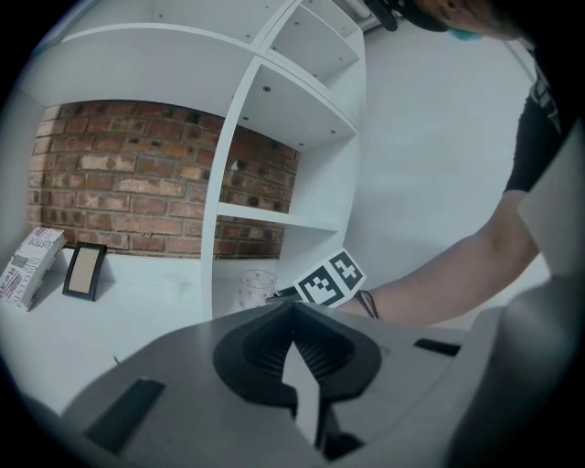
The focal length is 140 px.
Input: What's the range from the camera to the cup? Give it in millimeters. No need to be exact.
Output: 280
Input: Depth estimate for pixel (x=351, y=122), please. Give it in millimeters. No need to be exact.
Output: 260
